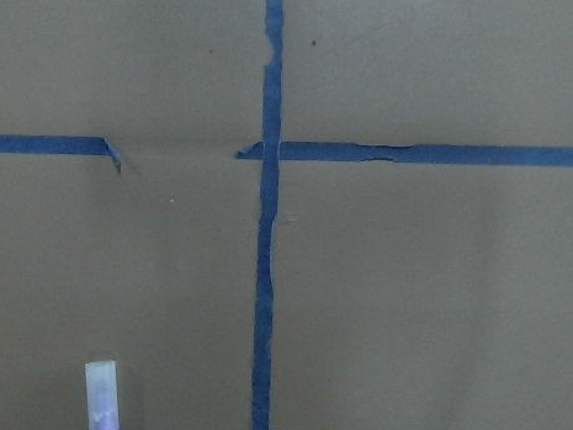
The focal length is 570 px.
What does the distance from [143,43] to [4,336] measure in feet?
0.586

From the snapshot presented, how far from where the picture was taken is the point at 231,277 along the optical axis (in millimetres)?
304

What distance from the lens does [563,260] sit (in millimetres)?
297

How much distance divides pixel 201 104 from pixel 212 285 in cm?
9.8

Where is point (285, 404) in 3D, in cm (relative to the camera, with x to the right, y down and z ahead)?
(-0.1, 10.1, 30.1)

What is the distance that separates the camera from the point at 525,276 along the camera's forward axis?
0.975 ft

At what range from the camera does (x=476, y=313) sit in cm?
29.8

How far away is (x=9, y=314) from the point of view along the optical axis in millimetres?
309

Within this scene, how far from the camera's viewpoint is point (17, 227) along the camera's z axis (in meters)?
0.311

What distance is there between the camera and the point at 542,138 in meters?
0.299

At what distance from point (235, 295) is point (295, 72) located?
0.404ft

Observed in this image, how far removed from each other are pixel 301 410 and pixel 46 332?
0.146 m

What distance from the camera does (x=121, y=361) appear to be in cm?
30.6

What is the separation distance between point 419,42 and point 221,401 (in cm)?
21.7

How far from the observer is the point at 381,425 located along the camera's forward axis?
0.298 m

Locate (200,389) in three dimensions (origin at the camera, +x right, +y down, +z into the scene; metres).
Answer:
(-0.046, 0.094, 0.303)

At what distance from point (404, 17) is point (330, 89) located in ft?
0.175

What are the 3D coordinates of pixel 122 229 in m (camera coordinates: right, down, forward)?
(-0.089, 0.008, 0.308)
